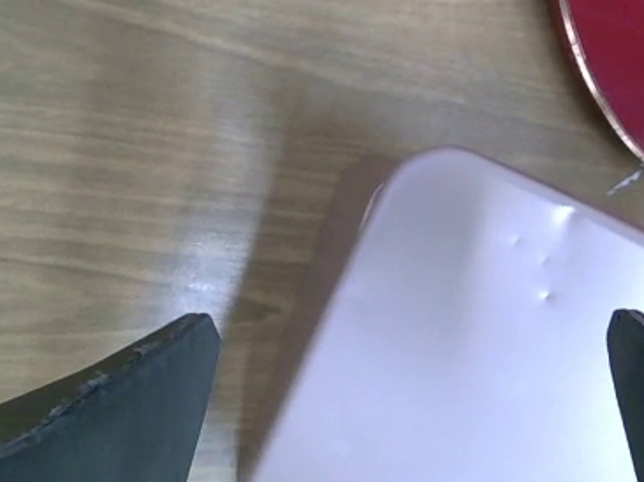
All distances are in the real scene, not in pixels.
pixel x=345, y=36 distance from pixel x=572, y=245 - 15.1 cm
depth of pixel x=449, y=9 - 30.4 cm
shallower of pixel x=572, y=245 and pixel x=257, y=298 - Pixel x=572, y=245
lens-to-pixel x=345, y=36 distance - 29.7 cm
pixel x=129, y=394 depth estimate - 11.0 cm
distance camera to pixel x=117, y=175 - 28.9 cm
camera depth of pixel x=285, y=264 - 31.2 cm
